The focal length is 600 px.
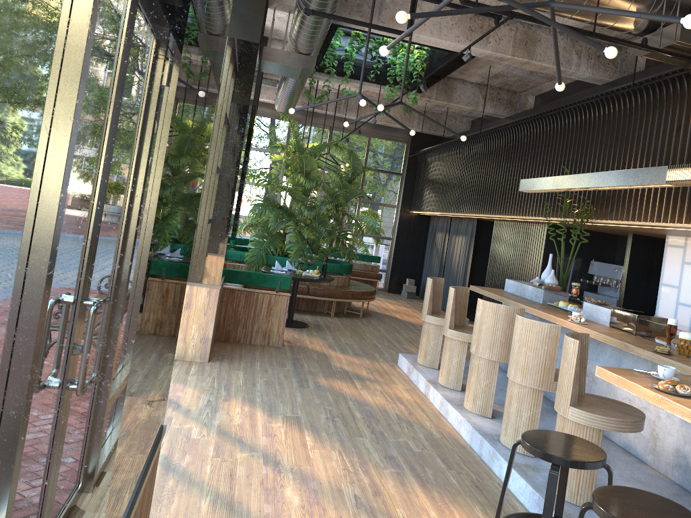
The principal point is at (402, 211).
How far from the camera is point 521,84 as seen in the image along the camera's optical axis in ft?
34.7

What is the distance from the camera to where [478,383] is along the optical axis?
5.18 m

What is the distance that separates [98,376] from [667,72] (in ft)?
18.9

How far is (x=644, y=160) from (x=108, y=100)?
5890 millimetres

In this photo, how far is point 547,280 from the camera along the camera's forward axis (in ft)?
21.8

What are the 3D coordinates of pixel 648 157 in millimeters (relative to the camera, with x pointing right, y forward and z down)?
(2513, 6118, -548)

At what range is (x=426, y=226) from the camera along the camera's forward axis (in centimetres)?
1491

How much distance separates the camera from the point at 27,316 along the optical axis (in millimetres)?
1195

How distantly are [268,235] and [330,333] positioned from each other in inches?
97.7

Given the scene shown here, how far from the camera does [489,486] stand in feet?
13.3

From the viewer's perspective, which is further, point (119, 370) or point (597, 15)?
point (597, 15)

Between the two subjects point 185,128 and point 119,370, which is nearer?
point 119,370

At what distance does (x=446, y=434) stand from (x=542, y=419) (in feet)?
3.06

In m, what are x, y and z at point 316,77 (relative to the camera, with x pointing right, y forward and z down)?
(-1.50, 10.33, -2.31)

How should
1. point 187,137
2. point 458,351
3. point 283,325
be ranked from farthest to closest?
point 283,325
point 458,351
point 187,137

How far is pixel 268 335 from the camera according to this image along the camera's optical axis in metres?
7.14

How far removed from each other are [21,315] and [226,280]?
6.04 metres

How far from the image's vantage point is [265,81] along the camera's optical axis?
12.3 metres

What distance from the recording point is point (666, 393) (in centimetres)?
285

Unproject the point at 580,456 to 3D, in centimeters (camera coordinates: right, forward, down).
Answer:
(84, 283, 116)

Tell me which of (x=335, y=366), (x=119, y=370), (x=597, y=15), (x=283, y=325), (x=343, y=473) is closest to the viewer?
(x=119, y=370)

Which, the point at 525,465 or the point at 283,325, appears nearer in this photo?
the point at 525,465

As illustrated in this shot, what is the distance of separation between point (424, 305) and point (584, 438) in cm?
331
